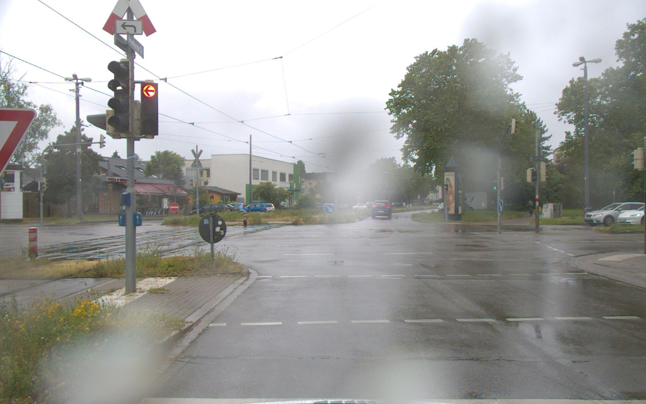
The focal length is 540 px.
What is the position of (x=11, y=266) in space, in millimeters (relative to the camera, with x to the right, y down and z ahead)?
(-7181, 1455, 12315)

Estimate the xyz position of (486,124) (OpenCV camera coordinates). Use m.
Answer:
(15.16, -6.80, 52.13)

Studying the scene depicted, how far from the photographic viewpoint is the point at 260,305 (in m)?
7.87

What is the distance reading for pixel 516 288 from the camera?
9.61m

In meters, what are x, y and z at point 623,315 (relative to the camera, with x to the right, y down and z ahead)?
(4.08, 1.53, 7.50)

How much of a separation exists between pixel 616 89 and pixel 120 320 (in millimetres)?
41726

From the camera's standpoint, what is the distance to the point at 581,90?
4031 centimetres

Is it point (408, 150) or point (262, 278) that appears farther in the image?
point (408, 150)

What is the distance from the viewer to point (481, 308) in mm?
7866

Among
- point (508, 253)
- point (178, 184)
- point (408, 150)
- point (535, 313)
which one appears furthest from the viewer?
point (178, 184)

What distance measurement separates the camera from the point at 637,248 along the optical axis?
55.5 ft

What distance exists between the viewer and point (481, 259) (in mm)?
14320

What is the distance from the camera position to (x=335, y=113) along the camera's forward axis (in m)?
35.7

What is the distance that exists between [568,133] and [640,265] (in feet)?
115

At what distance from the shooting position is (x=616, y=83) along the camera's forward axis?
3940cm

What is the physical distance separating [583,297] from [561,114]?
36173 mm

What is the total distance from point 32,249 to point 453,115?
138 feet

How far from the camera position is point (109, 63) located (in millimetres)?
8730

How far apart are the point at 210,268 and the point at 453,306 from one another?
5.30 meters

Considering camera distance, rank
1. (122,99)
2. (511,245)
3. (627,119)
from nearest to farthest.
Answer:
(122,99), (511,245), (627,119)

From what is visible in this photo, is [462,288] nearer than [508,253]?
Yes

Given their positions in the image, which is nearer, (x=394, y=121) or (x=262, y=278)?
(x=262, y=278)

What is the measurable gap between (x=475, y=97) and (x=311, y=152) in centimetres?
2005
